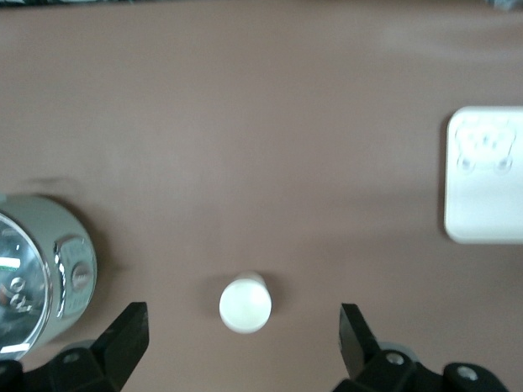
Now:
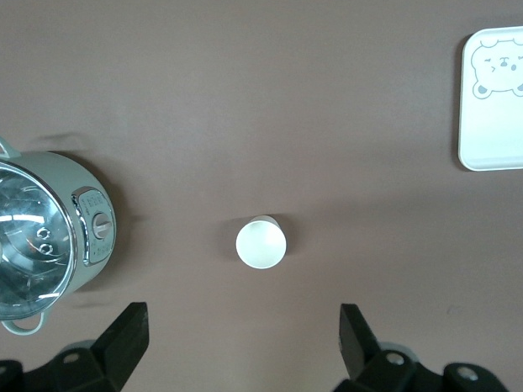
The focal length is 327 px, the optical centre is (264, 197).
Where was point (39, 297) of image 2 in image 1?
[4, 350]
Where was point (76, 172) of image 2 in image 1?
[61, 219]
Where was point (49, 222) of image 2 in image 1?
[25, 268]
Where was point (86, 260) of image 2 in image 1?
[60, 311]
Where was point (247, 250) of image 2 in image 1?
[231, 310]
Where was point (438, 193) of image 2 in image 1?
[425, 259]
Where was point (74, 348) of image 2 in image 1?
on the gripper
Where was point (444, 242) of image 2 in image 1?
[431, 310]
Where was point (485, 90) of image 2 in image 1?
[468, 164]
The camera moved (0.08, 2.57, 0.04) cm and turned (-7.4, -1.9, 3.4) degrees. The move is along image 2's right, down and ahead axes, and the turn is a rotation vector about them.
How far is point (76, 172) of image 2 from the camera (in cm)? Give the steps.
In image 1: (61, 219)
Lens distortion: small
Corrected for the turn = (61, 219) rotated by (7.4, 1.9, -3.4) degrees = (77, 188)
Disparity in y = 188 − 172 = 16 px
Pixels from centre = 188 − 197 = -9 px
Depth = (focal length × move down − pixels from centre × move ahead) ÷ disparity = (327 × 2.57 − (-9) × 0.04) ÷ 16 = (840.39 − (-0.36)) ÷ 16 = 840.75 ÷ 16 = 52.5 cm
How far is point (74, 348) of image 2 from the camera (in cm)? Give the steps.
In image 1: it moves with the camera, so can't triangulate
Estimated depth ≈ 11.1 cm
